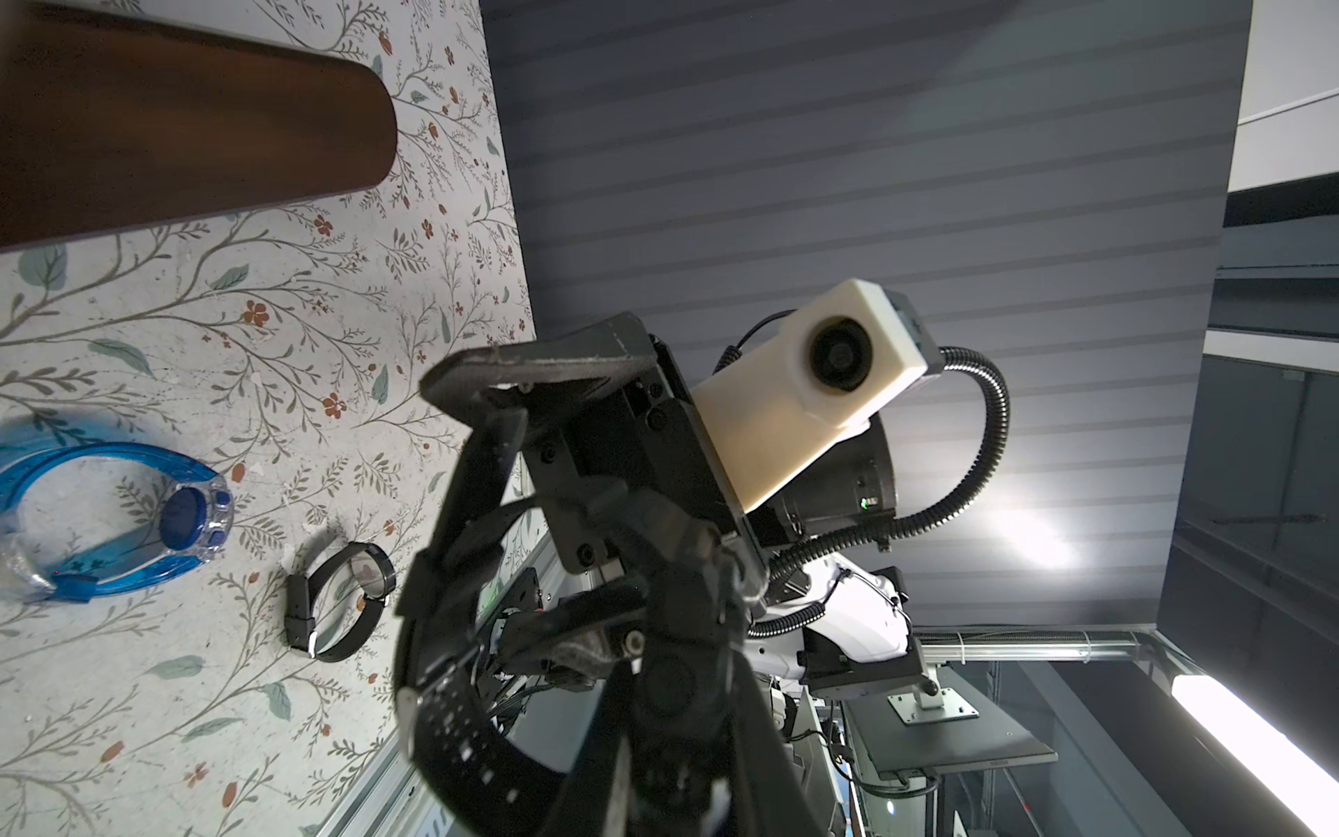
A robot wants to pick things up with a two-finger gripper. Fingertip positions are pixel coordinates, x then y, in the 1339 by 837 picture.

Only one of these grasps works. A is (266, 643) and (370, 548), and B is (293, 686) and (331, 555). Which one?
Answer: A

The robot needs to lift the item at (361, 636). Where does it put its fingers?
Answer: [[316, 679], [345, 529]]

